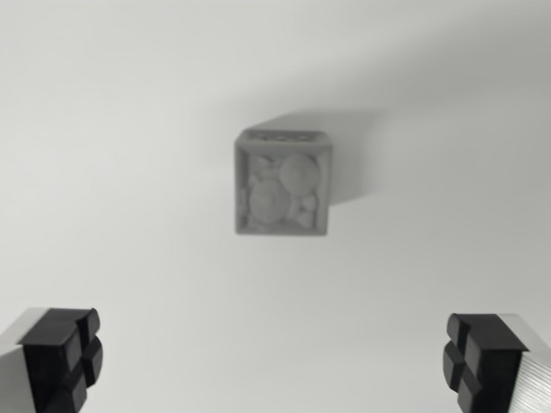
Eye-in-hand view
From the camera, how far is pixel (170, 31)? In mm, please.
267 mm.
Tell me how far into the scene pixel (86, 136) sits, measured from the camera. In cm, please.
28.6 cm.
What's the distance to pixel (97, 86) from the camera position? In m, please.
0.276 m.
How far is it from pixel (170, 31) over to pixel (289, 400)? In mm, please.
280 mm.
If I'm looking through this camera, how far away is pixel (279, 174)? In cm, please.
24.2 cm.
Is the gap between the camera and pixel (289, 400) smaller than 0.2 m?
No.
